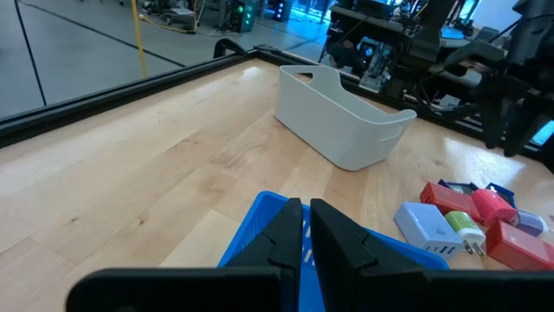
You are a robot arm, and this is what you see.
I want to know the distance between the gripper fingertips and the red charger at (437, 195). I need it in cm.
around 31.0 cm
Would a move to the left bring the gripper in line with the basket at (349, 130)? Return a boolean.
false
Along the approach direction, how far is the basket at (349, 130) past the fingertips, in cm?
around 26.8 cm
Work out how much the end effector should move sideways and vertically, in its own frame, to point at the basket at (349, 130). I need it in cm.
8.2 cm to the right; 3.7 cm down
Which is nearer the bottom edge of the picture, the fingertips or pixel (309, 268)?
pixel (309, 268)
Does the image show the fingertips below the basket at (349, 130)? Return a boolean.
true
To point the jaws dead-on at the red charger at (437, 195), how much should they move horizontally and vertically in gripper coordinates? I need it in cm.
19.0 cm to the right; 10.9 cm down
